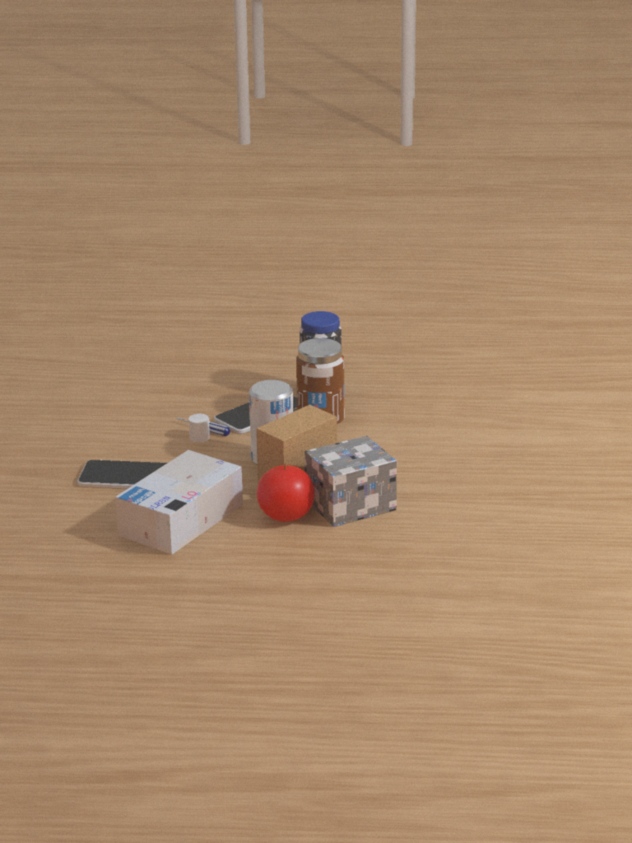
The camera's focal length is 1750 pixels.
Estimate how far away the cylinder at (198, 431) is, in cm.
278.7
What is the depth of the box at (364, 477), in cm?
252.1
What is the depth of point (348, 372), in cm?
297.6
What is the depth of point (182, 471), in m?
2.532
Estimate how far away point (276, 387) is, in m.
2.646
